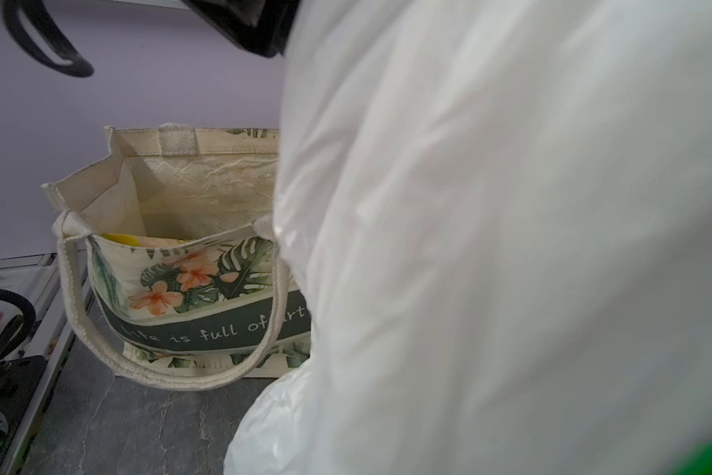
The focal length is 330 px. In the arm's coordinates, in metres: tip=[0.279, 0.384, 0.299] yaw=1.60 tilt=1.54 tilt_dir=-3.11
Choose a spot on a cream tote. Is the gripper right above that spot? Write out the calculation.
Cream tote: pixel (193, 291)
Where the gripper would land: below the picture
Offset right in the picture ≈ -0.140 m
Offset up in the picture ≈ 0.176 m
Picture right, in the arm's axes = (cos(yaw), sin(yaw)) = (cos(1.60), sin(1.60)) = (-0.029, 1.000)
Picture up, in the arm's axes = (-sin(yaw), cos(yaw)) = (-1.000, -0.029)
Move = offset right · picture right + offset up · picture up = -0.140 · (-0.029, 1.000) + 0.176 · (-1.000, -0.029) = (-0.172, -0.145) m
Target = tip + move = (0.279, 0.384) + (-0.172, -0.145) = (0.107, 0.239) m
Length of the move = √((-0.172)² + (-0.145)²) = 0.225 m
Lined up (within 0.02 m)? 0.225 ≥ 0.02, so no
